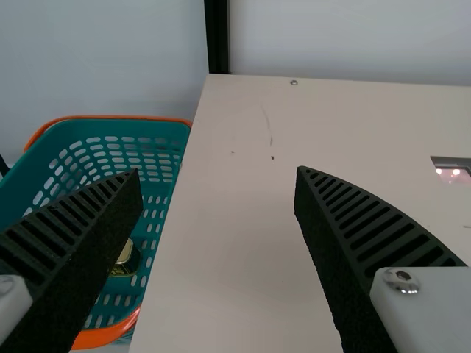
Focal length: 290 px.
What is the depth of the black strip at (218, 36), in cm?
50.1
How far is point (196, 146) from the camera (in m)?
0.427
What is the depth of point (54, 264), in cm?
7.8
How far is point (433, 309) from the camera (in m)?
0.060
